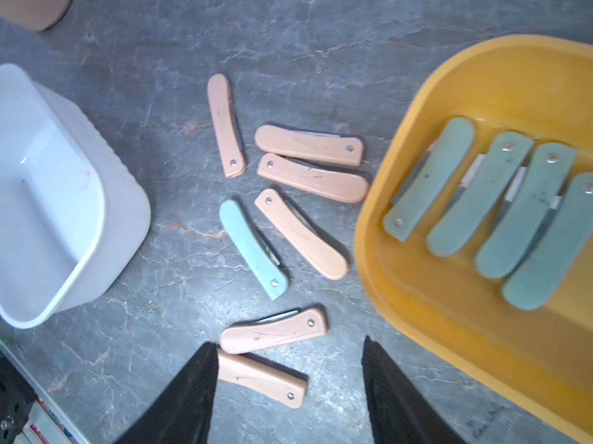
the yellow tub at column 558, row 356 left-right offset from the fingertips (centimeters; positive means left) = -18.1
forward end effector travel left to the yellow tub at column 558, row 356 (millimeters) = 49
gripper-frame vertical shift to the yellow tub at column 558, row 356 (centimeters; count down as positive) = 6.5
